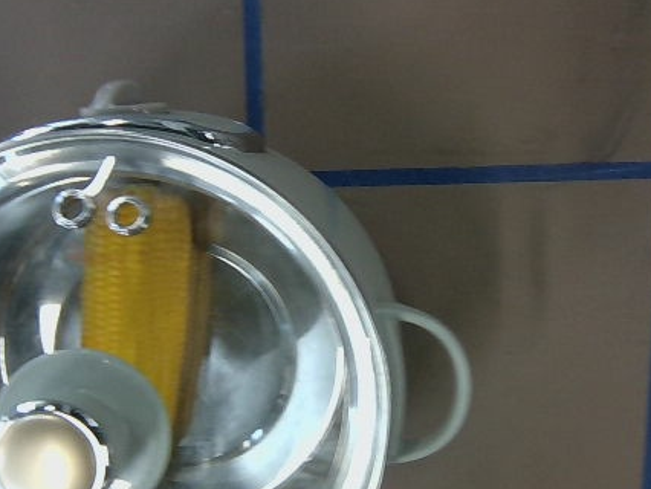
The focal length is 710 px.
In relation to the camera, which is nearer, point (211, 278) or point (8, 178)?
point (8, 178)

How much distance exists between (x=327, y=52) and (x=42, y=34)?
16.6 cm

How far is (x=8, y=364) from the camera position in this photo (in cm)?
37.4

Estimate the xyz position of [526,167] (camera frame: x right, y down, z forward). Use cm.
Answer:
(11.9, -4.6, 41.2)

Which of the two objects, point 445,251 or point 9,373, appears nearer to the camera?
point 9,373

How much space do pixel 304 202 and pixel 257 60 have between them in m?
0.141

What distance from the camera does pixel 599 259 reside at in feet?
1.358

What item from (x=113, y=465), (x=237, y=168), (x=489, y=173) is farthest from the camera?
(x=489, y=173)

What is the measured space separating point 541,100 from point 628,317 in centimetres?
14.2

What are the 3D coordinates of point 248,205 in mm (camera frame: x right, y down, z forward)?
(-32, -16, 301)

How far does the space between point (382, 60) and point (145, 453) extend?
0.822ft

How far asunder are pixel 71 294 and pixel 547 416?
0.941 feet

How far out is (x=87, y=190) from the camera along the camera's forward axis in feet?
1.045

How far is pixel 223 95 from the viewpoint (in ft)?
1.391

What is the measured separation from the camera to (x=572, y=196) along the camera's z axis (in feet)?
1.349

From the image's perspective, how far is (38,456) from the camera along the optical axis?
26.7 centimetres

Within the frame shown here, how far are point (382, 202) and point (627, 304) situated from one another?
16.2 centimetres

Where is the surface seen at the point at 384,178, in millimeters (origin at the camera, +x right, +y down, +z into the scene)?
(35, -39, 421)

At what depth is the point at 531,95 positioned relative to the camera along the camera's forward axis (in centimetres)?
40.7

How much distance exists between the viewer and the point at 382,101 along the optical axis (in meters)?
0.416

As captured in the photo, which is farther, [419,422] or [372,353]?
[419,422]

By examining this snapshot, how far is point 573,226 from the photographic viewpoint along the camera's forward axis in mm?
413

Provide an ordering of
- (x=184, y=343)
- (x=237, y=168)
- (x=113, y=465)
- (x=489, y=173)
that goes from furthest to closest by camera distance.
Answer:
(x=489, y=173) > (x=184, y=343) > (x=237, y=168) > (x=113, y=465)
